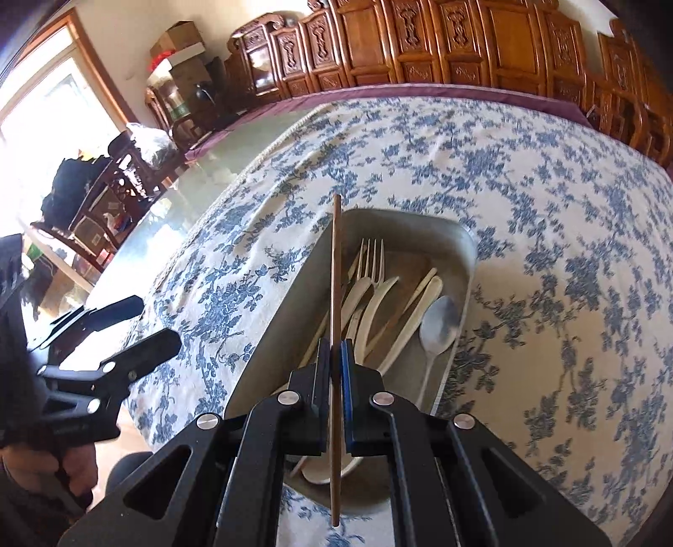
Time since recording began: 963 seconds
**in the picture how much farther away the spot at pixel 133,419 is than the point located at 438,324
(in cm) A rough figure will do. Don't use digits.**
four centimetres

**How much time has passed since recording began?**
963 seconds

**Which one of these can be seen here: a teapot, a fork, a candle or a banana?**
Fork

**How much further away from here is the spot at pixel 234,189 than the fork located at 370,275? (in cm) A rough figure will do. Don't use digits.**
twenty-one centimetres

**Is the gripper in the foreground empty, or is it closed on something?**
It is closed on a thin brown stick.

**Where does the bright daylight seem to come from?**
It comes from the bright window or glass door at the left.

